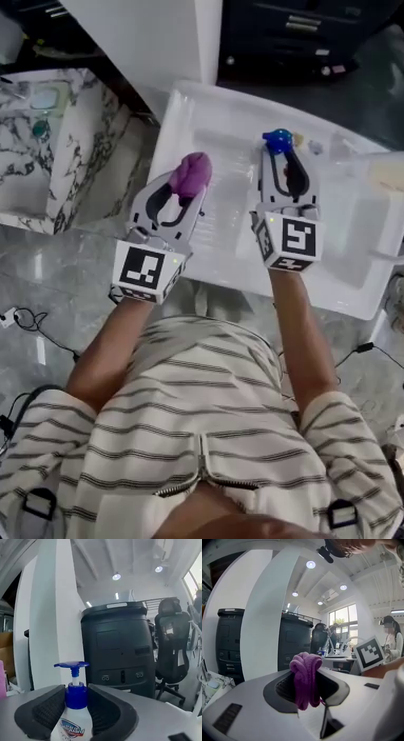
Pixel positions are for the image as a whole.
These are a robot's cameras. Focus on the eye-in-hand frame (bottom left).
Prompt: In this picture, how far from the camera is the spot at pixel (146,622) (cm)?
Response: approx. 62.3 cm

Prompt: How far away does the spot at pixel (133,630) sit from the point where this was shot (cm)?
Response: approx. 58.5 cm

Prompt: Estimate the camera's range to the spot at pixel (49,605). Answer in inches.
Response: approx. 12.3 in

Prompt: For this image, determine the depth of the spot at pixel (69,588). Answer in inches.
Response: approx. 17.4 in

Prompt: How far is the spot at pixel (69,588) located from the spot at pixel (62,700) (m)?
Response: approx. 0.548 m

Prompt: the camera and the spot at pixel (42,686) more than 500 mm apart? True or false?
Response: false

